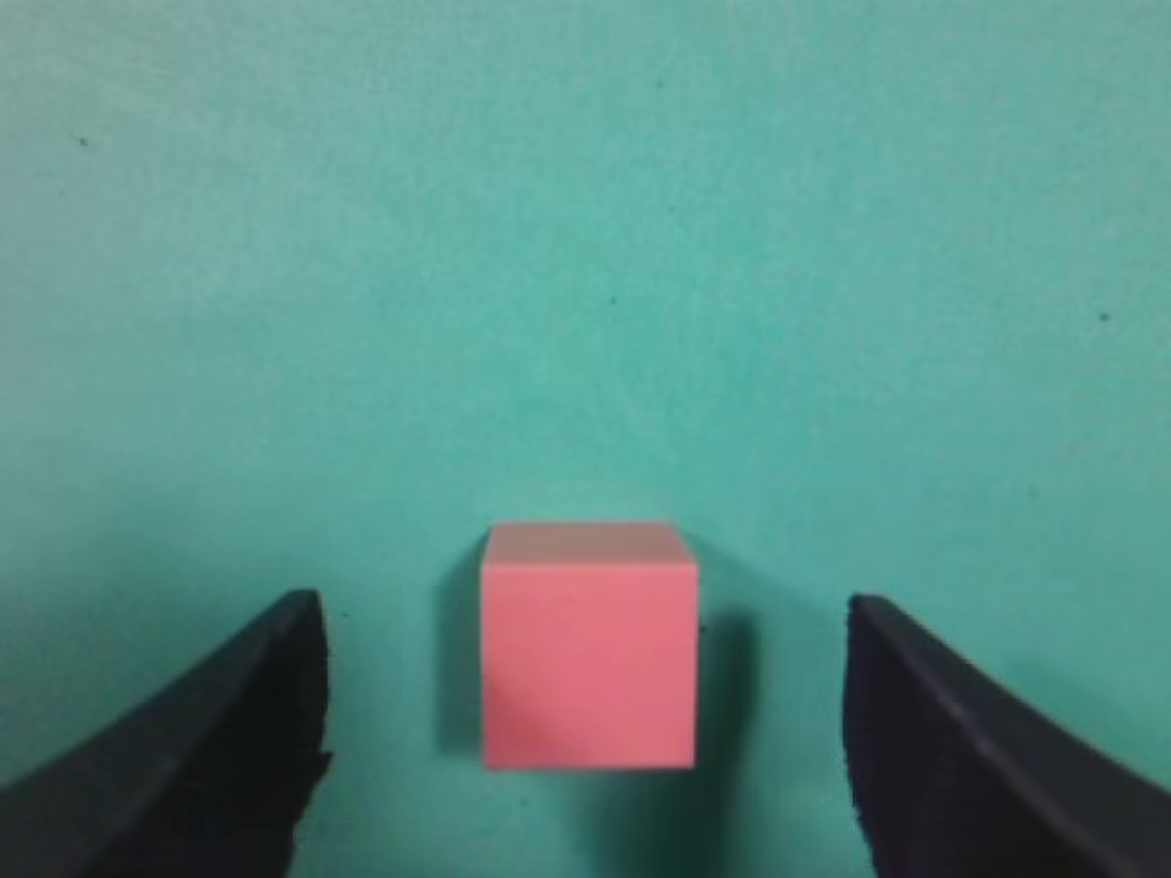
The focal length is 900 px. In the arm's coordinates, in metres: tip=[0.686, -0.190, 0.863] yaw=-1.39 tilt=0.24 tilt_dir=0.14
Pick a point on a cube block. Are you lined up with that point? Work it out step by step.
Cube block: at (586, 644)
Going straight down, the gripper lands at: (576, 536)
Error right in the picture ~ 0.002 m
Error up in the picture ~ -0.016 m
Picture right, in the arm's axes = (cos(yaw), sin(yaw)) = (cos(-1.39), sin(-1.39)) = (0.180, -0.984)
Picture up, in the arm's axes = (-sin(yaw), cos(yaw)) = (0.984, 0.180)
Move = error right * picture right + error up * picture up = 0.002 * (0.180, -0.984) + (-0.016) * (0.984, 0.180) = (-0.015, -0.005) m
Goal = tip + move = (0.686, -0.190) + (-0.015, -0.005) = (0.671, -0.195) m
Distance to move = sqrt((-0.015)**2 + (-0.005)**2) = 0.016 m
Lined up (within 0.02 m)? 0.016 < 0.02, so yes
